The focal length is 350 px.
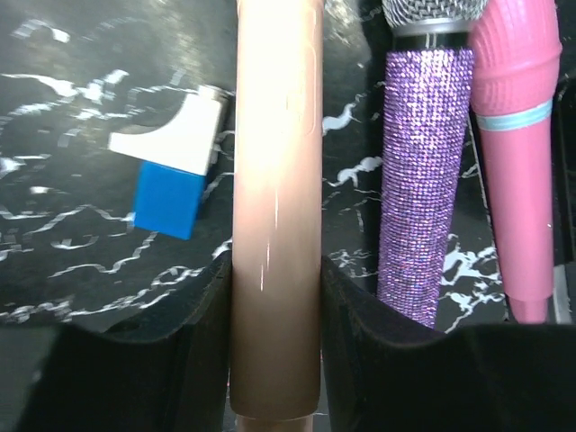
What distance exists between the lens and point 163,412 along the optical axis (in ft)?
0.209

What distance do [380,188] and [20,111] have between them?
217 mm

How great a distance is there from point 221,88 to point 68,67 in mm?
84

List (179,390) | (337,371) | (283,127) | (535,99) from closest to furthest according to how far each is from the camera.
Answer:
(179,390) < (337,371) < (283,127) < (535,99)

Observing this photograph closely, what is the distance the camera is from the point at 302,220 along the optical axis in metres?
0.120

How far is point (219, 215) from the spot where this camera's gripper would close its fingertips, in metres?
0.087

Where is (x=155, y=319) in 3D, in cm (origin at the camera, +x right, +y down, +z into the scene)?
(-2.8, 2.2, 7.8)

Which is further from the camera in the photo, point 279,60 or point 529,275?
point 529,275

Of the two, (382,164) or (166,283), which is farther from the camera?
(166,283)

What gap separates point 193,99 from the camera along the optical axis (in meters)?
0.172

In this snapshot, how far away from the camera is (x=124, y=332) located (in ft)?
0.216

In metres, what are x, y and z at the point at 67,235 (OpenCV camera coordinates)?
(-0.139, 0.011, 0.226)

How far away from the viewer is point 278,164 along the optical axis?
0.119 meters

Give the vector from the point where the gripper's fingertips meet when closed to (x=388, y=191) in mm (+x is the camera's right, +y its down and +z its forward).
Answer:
(62, -34, 48)

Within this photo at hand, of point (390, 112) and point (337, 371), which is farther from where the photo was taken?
point (390, 112)

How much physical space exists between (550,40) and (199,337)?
208 millimetres

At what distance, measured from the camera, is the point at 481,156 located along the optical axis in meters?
0.217

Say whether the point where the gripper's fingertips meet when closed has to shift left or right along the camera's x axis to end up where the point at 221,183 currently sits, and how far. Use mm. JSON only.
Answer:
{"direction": "left", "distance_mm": 35}

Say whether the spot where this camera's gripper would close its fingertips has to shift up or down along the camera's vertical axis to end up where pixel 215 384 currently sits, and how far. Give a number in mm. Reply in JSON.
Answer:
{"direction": "down", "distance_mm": 28}

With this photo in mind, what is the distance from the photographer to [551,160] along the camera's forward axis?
0.674 ft

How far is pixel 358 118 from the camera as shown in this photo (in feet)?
0.679

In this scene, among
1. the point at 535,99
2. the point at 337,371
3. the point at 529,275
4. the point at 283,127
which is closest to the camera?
the point at 337,371

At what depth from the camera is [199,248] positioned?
23.4 cm

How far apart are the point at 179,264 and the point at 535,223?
0.751ft

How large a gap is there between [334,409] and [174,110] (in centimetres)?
17.4

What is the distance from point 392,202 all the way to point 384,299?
0.220 ft

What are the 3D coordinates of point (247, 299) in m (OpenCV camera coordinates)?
(-0.011, 0.027, 0.118)
